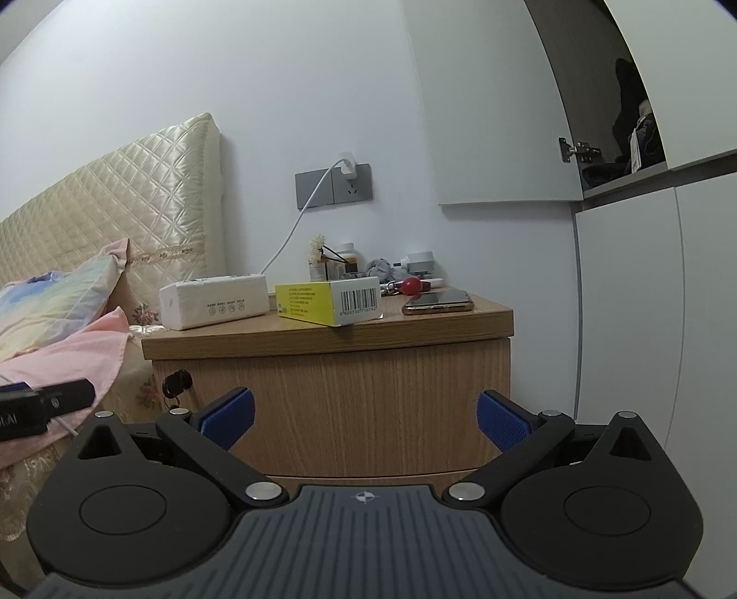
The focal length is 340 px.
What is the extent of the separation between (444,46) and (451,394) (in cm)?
78.9

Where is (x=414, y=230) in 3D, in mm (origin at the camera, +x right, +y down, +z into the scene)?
(106, -172, 727)

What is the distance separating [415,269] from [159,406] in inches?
21.10

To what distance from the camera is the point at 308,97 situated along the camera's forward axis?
0.71m

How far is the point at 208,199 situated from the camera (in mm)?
685

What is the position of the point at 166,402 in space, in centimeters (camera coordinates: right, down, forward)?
(-23.3, 10.9, 34.5)

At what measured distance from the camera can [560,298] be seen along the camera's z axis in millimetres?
710

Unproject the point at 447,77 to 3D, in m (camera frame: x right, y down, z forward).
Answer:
(0.190, -0.537, 0.649)

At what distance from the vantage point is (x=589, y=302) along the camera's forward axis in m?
0.65

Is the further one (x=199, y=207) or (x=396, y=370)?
(x=199, y=207)

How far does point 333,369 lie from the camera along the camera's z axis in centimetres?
32.2

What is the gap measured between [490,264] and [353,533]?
2.431 feet

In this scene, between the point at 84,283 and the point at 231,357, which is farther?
the point at 84,283

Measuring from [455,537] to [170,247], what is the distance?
2.496ft

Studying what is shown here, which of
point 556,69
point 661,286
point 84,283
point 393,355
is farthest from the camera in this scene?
point 556,69

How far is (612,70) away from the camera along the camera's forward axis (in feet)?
1.87

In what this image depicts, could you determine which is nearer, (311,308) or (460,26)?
(311,308)

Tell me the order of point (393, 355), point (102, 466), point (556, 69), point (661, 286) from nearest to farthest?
point (102, 466), point (393, 355), point (661, 286), point (556, 69)

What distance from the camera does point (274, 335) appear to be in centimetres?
31.4

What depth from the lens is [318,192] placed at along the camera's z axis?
0.73m

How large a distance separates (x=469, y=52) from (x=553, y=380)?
2.695 ft

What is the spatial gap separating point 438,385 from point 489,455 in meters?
0.10

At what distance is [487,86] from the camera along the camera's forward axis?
639 mm
